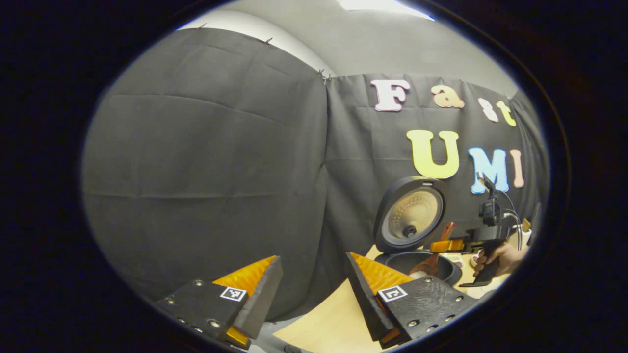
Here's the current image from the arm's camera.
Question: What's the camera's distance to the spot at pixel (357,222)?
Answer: Around 89.9 cm.

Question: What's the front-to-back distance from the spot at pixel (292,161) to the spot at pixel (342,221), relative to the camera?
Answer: Around 12.7 cm.

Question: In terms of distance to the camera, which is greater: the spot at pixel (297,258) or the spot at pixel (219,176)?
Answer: The spot at pixel (297,258).

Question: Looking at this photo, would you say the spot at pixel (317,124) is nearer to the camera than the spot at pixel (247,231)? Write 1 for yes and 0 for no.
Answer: 0

